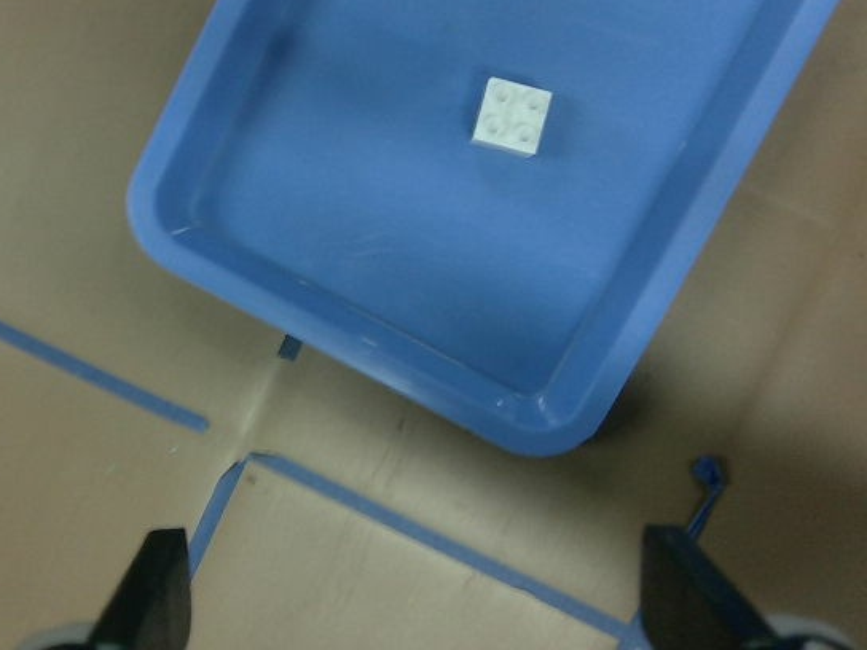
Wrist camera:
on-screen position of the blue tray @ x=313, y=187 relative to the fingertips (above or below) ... above
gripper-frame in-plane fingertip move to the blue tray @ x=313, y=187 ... 4.0 cm to the left, 7.7 cm up
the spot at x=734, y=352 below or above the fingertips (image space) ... above
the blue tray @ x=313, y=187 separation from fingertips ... 27.9 cm
